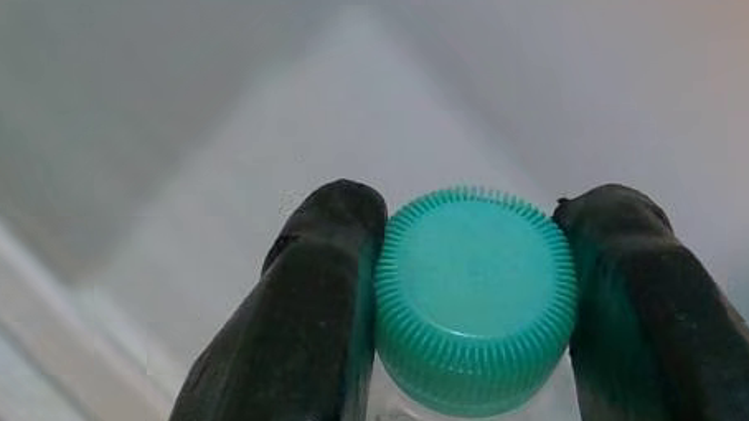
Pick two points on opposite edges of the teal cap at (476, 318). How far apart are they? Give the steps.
Real span ≈ 3.1 cm
Opposite edges: (476, 190), (476, 418)
Span in the image = 418 − 190 = 228 px
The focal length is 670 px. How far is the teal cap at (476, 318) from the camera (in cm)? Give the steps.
Distance from the camera = focal length × real span ÷ span in the image = 670 × 3.1 ÷ 228 = 9.1 cm
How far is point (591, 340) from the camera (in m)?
0.085
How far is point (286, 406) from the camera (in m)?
0.058
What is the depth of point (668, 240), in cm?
8.1
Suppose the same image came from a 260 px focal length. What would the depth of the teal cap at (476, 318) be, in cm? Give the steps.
Distance from the camera = focal length × real span ÷ span in the image = 260 × 3.1 ÷ 228 = 3.5 cm
